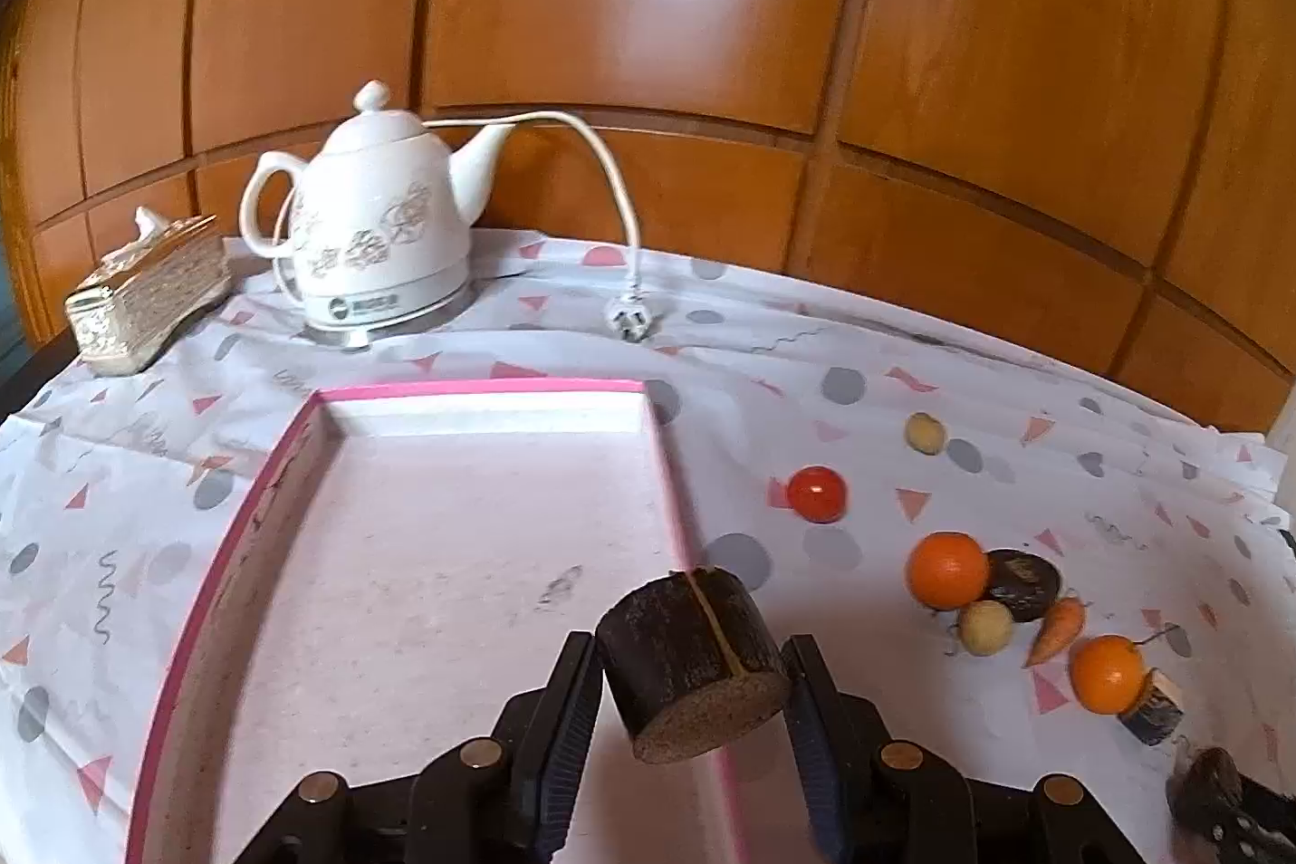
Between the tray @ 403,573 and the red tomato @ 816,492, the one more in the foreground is the tray.
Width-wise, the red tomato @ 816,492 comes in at 3 cm.
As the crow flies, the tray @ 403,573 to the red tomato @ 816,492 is 19 cm.
